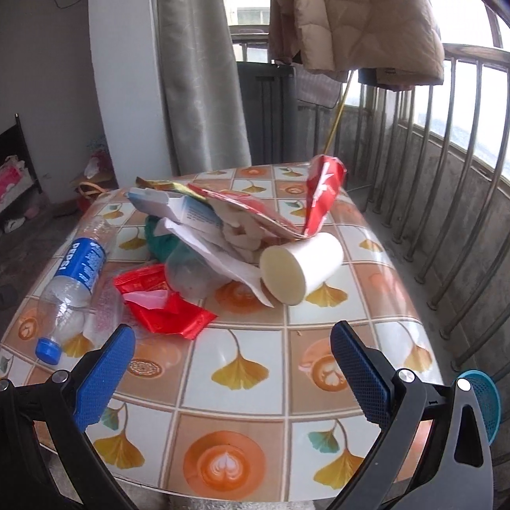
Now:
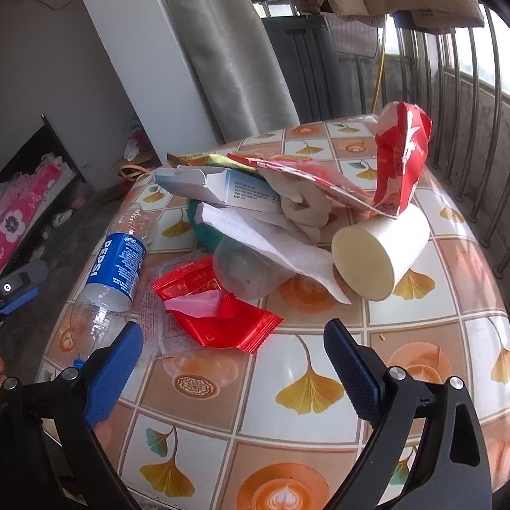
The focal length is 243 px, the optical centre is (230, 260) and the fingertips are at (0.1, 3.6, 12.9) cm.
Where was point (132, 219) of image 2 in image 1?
[96, 229]
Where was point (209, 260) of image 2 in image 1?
[161, 267]
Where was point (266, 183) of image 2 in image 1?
[213, 211]
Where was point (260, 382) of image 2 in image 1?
[198, 365]
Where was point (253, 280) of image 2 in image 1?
[195, 286]
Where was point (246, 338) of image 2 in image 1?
[188, 328]
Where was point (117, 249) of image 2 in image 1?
[84, 251]
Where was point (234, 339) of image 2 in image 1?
[178, 329]
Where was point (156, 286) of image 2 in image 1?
[117, 282]
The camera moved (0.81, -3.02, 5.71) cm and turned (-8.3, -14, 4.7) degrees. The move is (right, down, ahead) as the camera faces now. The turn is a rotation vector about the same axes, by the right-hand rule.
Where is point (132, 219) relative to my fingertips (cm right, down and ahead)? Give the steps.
In image 1: (96, 229)
Lens distortion: too large to triangulate
Depth ≈ 29.8 cm
Right of the camera ≈ -12.9 cm
Down from the camera ≈ -5.5 cm
From the fingertips = (right, down, depth) - fingertips = (-12.9, -5.5, 29.8) - (0.1, 3.6, 12.9) = (-13.0, -9.1, 16.9) cm
Between the fingers? no
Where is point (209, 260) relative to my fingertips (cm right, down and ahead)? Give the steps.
In image 1: (161, 267)
Lens distortion: small
With the camera's turn undone = (161, 267) rotated by (8.3, 14, -4.7) degrees = (221, 235)
Parallax in y = 235 - 260 = -25 px
Pixels from centre = 235 - 260 = -25 px
Depth = (focal length * move down - pixels from centre * move ahead) / parallax = (243 * (-3.02) - (-25) * 5.71) / (-25) = (-733.86 - (-142.75)) / (-25) = -591.11 / (-25) = 23.6 cm
Right of the camera = (x - centre x) * depth / focal length = (209 - 230) * 23.6 / 243 = -2.0 cm
Down from the camera = (y - centre y) * depth / focal length = (260 - 260) * 23.6 / 243 = 0.0 cm
From the fingertips = (right, down, depth) - fingertips = (-2.0, 0.0, 23.6) - (0.1, 3.6, 12.9) = (-2.1, -3.6, 10.7) cm
Between the fingers? no
